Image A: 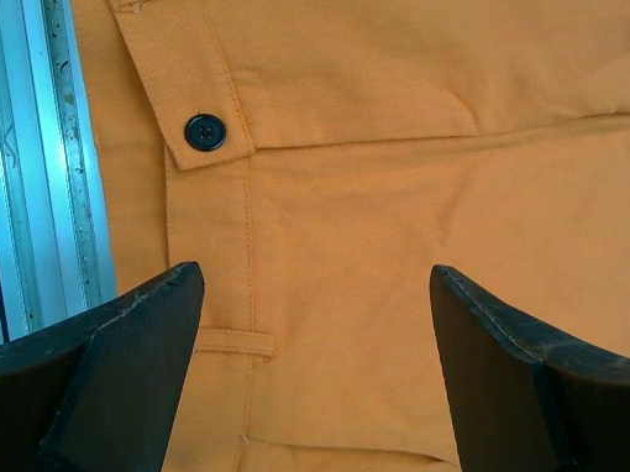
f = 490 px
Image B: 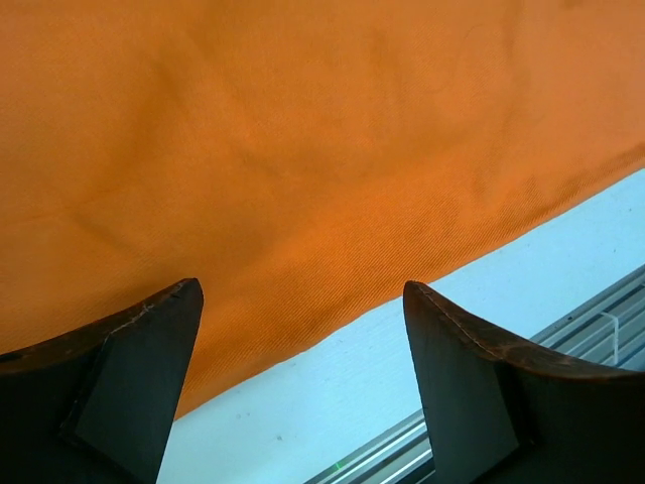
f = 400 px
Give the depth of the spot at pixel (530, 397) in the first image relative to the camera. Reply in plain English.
Depth: 2.9 inches.
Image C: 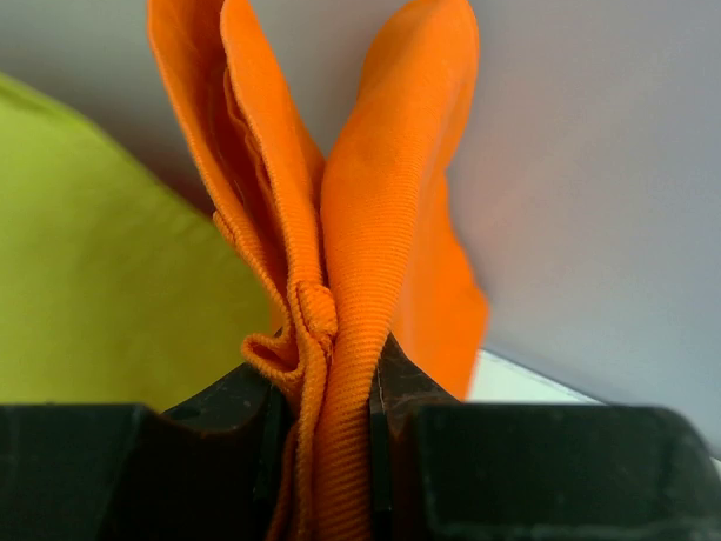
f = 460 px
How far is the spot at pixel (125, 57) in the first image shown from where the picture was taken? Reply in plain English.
9.3 inches from the camera.
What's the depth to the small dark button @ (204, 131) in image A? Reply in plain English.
About 9.6 inches.
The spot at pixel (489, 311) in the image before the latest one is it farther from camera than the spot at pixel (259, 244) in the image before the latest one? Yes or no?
yes
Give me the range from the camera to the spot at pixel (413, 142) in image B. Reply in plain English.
Somewhere near 7.9 inches.
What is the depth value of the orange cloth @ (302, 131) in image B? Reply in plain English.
Somewhere near 6.5 inches.
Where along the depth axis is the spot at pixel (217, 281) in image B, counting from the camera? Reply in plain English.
The depth is 7.0 inches.
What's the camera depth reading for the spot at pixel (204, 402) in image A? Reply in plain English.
9.7 inches or so.
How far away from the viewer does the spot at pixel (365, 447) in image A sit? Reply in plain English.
The spot at pixel (365, 447) in image A sits about 11.1 inches away.
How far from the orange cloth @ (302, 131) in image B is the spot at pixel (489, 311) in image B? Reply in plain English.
My estimate is 8.5 inches.
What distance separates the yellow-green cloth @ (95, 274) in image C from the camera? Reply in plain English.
The yellow-green cloth @ (95, 274) in image C sits about 11.6 inches away.
